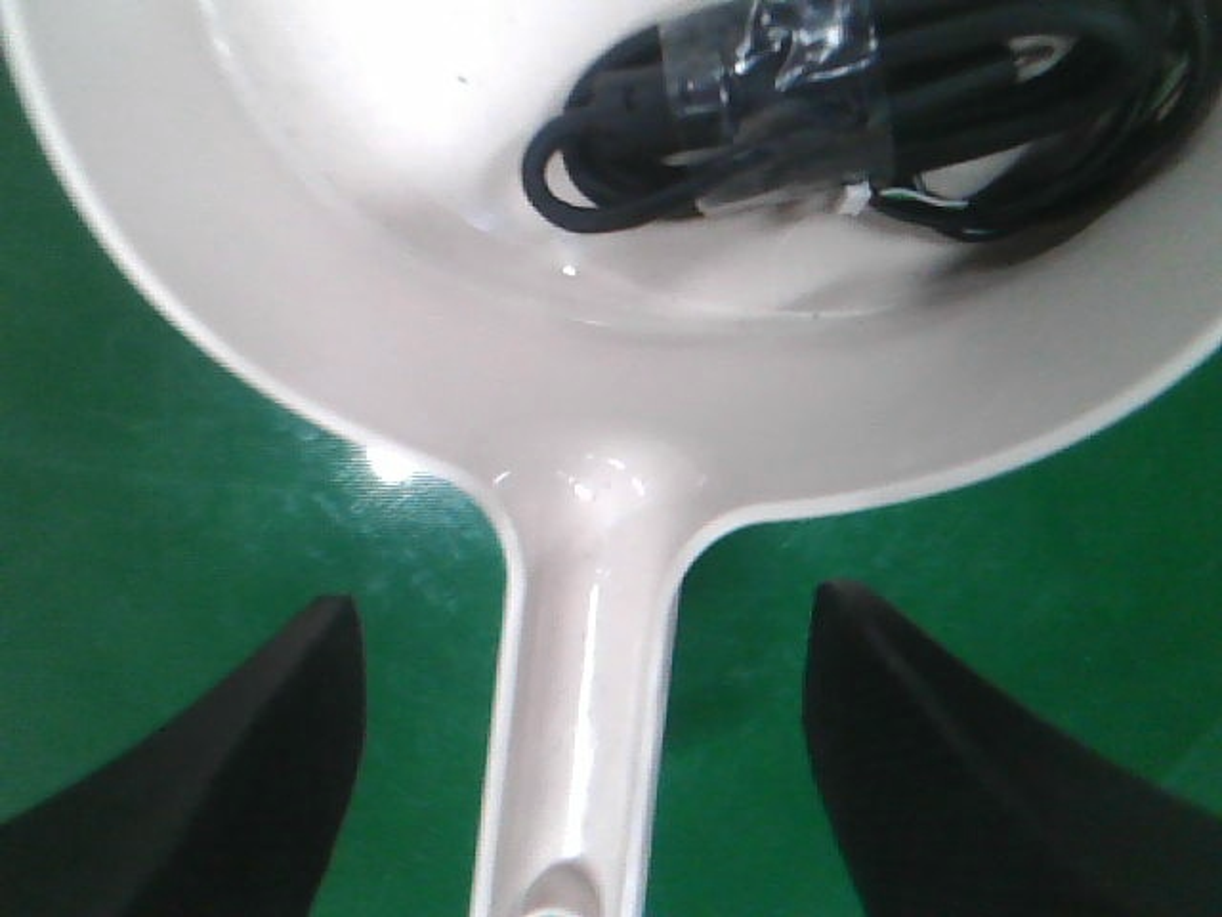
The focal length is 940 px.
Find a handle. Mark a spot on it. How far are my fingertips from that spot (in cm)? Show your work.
Where the fingertips would meet: pixel (587, 652), depth ≈ 12.0 cm
Handle: pixel (600, 524), depth ≈ 16.4 cm
Forward = object depth - fingertip depth = 16.4 - 12.0 = 4.4 cm
Right of the fingertips ≈ 0.2 cm
Down from the fingertips ≈ -1.1 cm
Total distance = √(forward² + right² + down²) = √(4.4² + 0.2² + (-1.1)²) = 4.5 cm
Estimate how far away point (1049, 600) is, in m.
0.218
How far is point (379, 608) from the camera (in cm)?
25.1
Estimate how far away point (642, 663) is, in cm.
16.3
